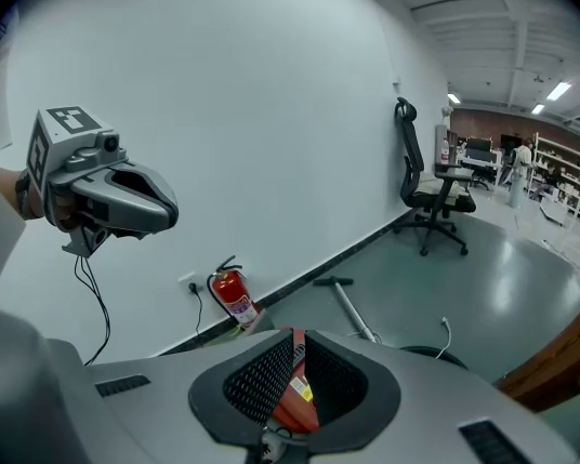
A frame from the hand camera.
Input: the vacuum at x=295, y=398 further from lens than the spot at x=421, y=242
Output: no
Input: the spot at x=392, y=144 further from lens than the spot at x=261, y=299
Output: yes
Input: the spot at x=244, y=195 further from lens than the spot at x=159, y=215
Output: yes
